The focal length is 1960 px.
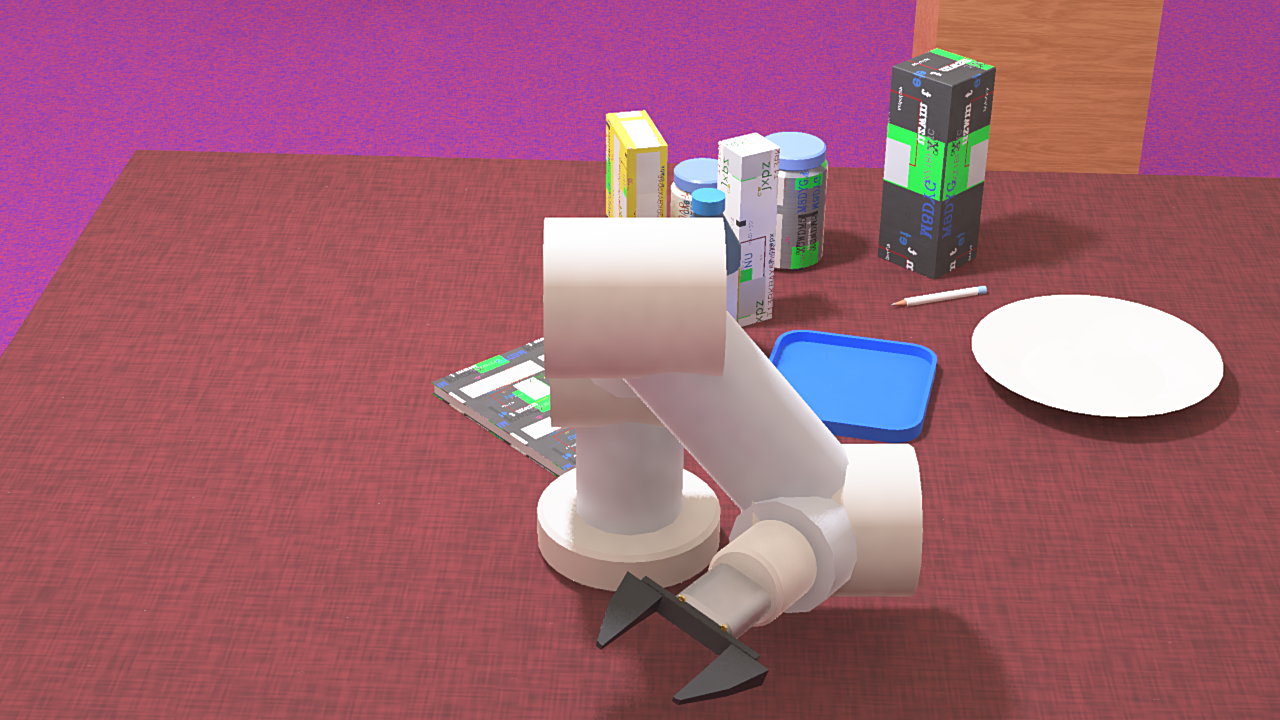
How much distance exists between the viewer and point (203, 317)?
1.861 m

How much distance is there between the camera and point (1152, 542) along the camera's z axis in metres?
1.551

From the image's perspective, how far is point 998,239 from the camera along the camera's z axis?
2023 millimetres

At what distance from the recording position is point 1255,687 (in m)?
1.396

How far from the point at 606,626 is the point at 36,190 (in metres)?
2.759

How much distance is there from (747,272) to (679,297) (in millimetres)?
572

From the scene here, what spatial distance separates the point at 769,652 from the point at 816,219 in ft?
2.041

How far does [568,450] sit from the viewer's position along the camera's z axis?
1639 millimetres

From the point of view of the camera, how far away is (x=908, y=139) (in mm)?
1902

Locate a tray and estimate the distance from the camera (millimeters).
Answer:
[859, 382], 1760 millimeters

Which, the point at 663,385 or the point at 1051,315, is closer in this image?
the point at 663,385

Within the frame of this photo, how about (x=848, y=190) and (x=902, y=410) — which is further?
(x=848, y=190)

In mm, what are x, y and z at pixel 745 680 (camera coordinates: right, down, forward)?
(66, 201, 1227)

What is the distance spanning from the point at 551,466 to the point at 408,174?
0.624m

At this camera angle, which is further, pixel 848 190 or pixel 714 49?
pixel 714 49

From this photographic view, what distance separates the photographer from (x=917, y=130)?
1890mm

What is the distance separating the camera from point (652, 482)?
147.3cm

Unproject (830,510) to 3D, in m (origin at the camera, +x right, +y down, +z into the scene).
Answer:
(0.131, 0.104, 1.347)
